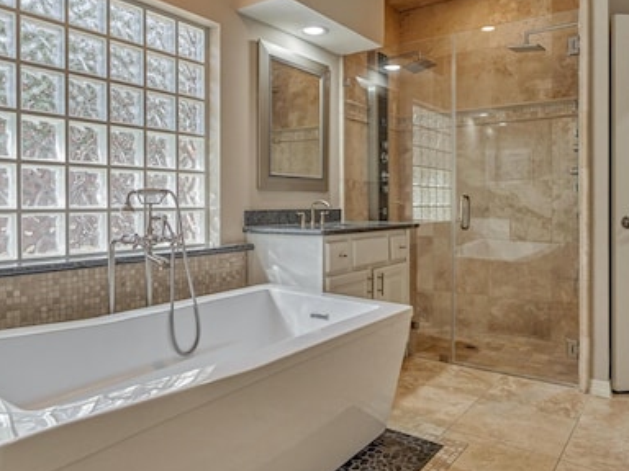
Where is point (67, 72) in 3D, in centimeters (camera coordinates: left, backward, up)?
(106, -210, 70)

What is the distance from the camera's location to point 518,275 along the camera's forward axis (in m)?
3.66

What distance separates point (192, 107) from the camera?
8.84 feet

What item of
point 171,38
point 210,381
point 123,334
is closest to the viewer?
point 210,381

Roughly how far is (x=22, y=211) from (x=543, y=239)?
10.2 ft

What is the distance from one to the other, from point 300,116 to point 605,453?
2.37 m

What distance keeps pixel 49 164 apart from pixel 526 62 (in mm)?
2985

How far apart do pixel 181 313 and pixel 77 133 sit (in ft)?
3.00

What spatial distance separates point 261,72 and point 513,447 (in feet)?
7.55

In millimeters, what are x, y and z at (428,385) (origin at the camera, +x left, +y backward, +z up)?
(-639, -2965, -841)

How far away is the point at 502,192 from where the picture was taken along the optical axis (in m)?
3.70

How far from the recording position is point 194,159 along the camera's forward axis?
2.73 metres

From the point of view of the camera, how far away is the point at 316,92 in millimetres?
3424

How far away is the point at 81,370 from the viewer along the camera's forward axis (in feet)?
6.21

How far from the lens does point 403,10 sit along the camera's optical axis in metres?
4.26

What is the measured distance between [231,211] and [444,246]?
1729 mm

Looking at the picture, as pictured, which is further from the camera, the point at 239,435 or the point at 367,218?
the point at 367,218

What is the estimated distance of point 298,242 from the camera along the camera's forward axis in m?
2.74

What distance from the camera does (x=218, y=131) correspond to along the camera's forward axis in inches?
107

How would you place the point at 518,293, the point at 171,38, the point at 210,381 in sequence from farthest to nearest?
the point at 518,293 > the point at 171,38 > the point at 210,381

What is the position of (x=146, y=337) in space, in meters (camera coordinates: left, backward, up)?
(0.70, -2.11, -0.42)

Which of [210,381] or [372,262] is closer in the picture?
[210,381]
